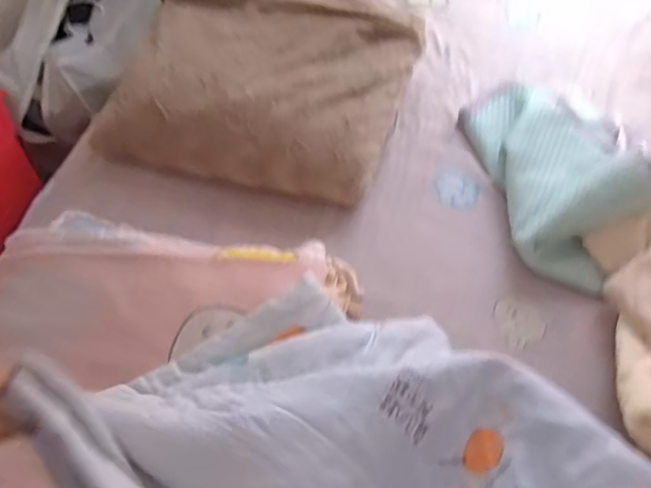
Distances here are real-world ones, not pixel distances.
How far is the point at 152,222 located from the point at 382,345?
0.643 metres

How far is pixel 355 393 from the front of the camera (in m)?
0.691

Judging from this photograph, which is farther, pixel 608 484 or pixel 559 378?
pixel 559 378

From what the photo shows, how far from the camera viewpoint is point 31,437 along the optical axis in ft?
1.811

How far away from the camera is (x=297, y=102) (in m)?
1.135

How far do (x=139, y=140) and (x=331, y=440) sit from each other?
82.6cm

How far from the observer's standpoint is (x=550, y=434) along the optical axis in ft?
2.416

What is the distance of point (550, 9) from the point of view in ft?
4.881

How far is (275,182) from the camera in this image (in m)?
1.124

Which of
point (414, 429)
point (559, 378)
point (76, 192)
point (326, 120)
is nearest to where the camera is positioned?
point (414, 429)

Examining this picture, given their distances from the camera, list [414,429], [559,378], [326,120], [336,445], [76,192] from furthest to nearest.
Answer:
[76,192] → [326,120] → [559,378] → [414,429] → [336,445]

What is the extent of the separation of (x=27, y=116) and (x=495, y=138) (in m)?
1.321

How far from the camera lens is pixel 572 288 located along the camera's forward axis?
98.8cm

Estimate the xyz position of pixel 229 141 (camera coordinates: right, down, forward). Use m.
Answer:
(-0.184, -0.203, 1.130)

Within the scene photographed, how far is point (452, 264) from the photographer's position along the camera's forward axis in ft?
3.311

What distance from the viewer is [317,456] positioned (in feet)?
2.096

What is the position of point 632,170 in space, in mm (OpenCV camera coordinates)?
(562, -133, 958)

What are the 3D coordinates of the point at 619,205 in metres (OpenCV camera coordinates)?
(0.555, -0.071, 0.986)

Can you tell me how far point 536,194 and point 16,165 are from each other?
1.231 metres

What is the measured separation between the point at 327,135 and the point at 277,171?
0.401 feet

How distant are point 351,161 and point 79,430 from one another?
0.686 metres

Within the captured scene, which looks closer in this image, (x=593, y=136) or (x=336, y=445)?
(x=336, y=445)
